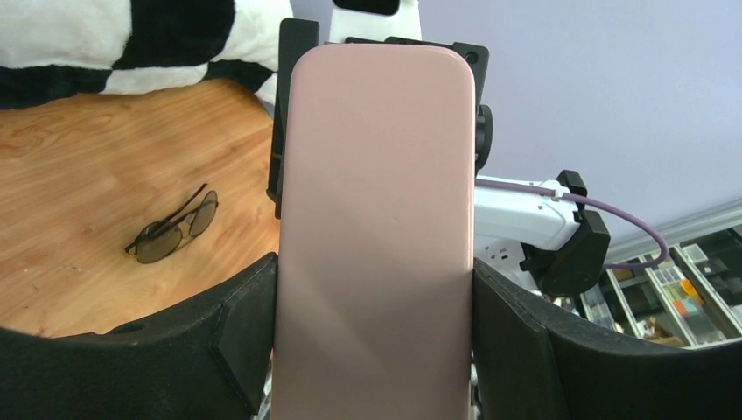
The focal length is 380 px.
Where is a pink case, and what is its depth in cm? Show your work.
Location: (372, 353)
Edge pixels: (281, 230), (472, 235)
Span in the image = √((472 − 281)² + (235 − 230)²) = 191 px
Physical span ≈ 6.5 cm
Depth = focal length × physical span / span in the image = 380 × 6.5 / 191 = 12.9 cm
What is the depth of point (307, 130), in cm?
13.2
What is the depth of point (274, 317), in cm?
13.1
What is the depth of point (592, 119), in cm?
67.3
